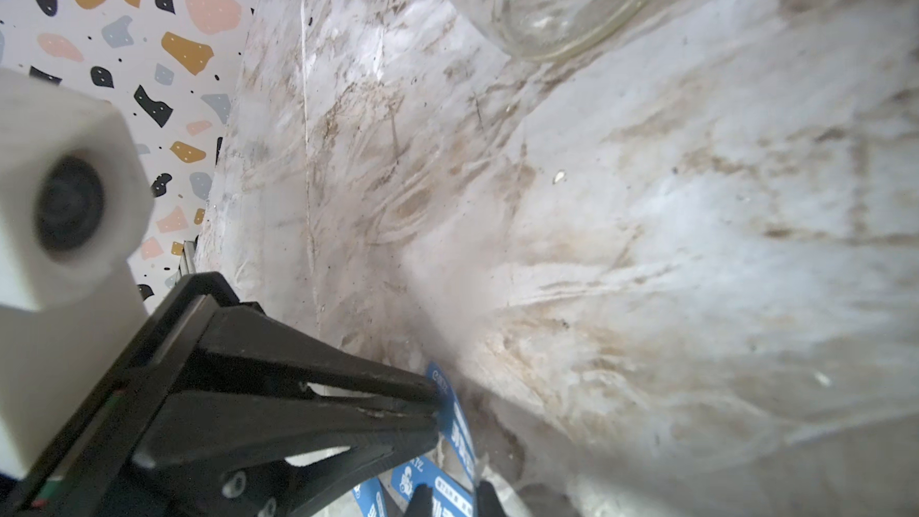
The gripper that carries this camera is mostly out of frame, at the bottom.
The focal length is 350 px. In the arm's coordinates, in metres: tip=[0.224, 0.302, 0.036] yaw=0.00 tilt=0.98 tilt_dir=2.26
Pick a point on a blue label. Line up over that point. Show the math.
Blue label: pixel (369, 493)
Going straight down, the gripper lands at: (502, 487)
Offset right in the image ≈ -0.072 m
Offset up in the image ≈ -0.014 m
Image right, in the arm's axes = (cos(yaw), sin(yaw)) = (cos(0.00), sin(0.00)) = (1.000, 0.000)
Image up, in the arm's axes = (-sin(yaw), cos(yaw)) = (0.000, 1.000)
Move = offset right · image right + offset up · image up = -0.072 · (1.000, 0.000) + (-0.014) · (0.000, 1.000) = (-0.072, -0.014) m
Goal = tip + move = (0.224, 0.302) + (-0.072, -0.014) = (0.152, 0.288) m
Distance to move = √((-0.072)² + (-0.014)²) = 0.073 m
Already lined up (within 0.02 m)? 0.073 ≥ 0.02, so no
